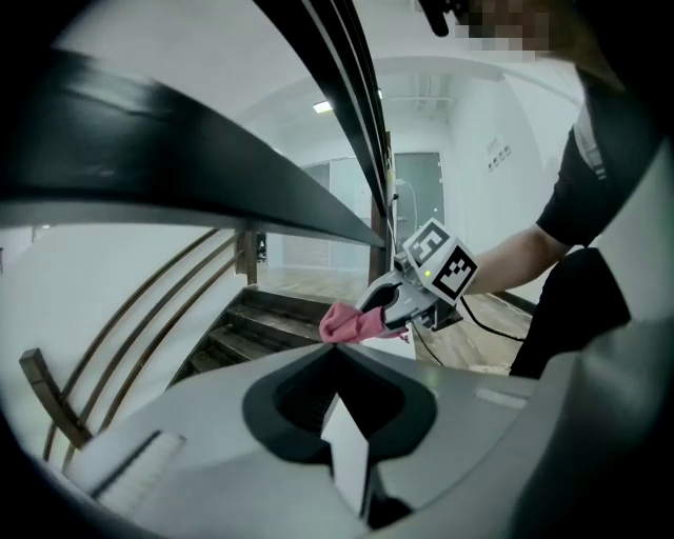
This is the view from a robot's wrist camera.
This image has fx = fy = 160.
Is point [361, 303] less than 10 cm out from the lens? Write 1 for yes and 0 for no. 0
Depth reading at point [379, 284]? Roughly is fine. Maybe 24 cm.
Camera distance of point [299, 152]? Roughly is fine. Depth: 273 cm.
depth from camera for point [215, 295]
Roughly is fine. Point [215, 295] sits about 109 cm away.
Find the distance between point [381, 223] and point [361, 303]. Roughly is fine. 59 cm
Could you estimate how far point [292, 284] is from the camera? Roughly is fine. Roughly 151 cm.
